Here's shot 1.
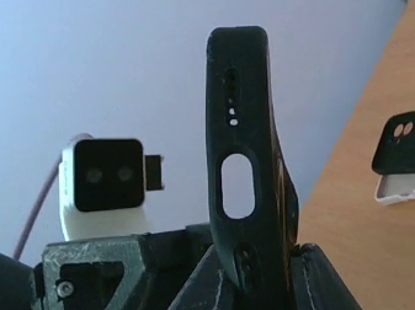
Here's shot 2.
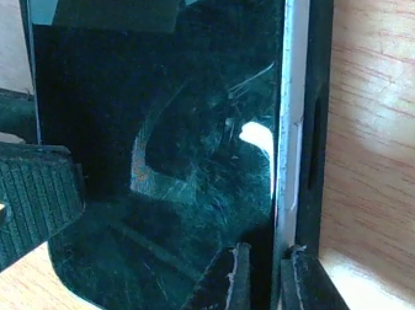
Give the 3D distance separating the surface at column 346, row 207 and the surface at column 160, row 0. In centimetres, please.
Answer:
about 5.8 centimetres
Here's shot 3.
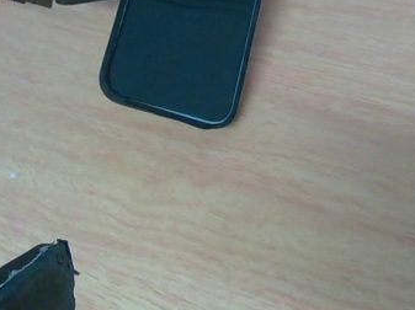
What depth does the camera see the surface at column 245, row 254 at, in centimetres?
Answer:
about 24.5 centimetres
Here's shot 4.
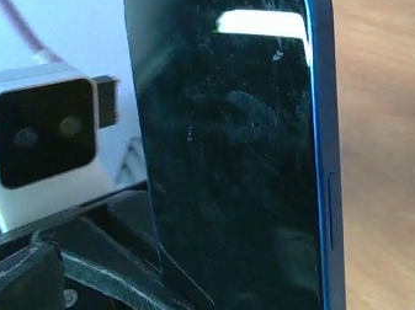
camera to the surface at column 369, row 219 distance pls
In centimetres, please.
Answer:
about 31.5 centimetres
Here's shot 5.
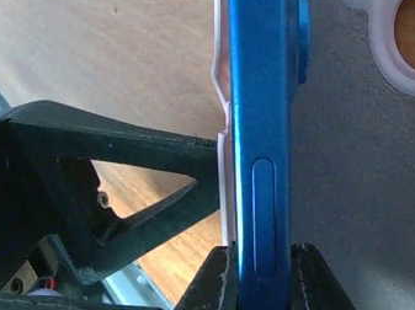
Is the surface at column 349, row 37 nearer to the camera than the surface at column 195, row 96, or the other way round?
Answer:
the surface at column 349, row 37
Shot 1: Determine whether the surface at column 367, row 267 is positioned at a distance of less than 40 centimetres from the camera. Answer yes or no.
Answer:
no
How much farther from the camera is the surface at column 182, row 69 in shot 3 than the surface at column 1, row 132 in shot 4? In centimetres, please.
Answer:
7.2 centimetres
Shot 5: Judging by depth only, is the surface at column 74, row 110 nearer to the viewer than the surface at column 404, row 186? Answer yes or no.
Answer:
no
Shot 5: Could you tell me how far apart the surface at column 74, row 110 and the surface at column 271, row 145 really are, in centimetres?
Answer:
about 11.3 centimetres
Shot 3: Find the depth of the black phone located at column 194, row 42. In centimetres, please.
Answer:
about 26.3 centimetres
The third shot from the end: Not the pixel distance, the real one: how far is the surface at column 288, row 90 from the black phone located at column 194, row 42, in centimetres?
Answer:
about 5.9 centimetres
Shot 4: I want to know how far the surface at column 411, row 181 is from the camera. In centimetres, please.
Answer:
about 29.0 centimetres
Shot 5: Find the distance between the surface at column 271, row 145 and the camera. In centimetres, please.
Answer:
about 6.9 centimetres
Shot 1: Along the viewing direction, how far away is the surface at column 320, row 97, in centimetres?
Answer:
about 81.2 centimetres
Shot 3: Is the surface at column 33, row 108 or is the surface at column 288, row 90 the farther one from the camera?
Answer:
the surface at column 33, row 108
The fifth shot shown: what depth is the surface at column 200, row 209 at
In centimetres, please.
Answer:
about 15.6 centimetres
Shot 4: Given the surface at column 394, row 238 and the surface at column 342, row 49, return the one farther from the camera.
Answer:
the surface at column 342, row 49
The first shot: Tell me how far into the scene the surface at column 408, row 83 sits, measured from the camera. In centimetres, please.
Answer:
about 62.9 centimetres
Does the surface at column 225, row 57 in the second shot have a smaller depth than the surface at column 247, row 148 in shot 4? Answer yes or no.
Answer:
yes
